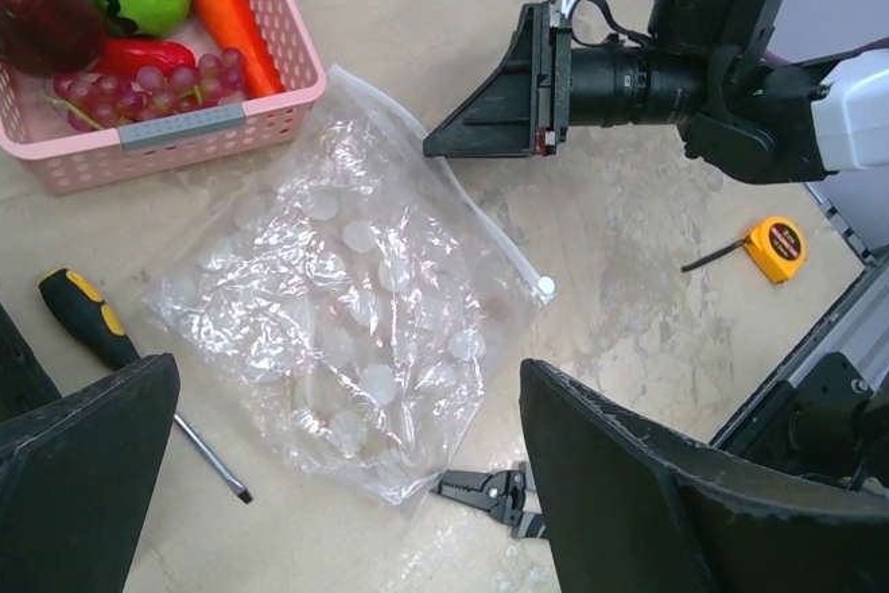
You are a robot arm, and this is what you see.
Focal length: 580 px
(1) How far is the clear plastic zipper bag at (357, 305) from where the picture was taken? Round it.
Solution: 18 inches
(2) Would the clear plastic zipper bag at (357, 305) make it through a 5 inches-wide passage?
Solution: No
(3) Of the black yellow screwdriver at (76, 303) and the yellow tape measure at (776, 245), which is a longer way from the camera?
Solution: The yellow tape measure
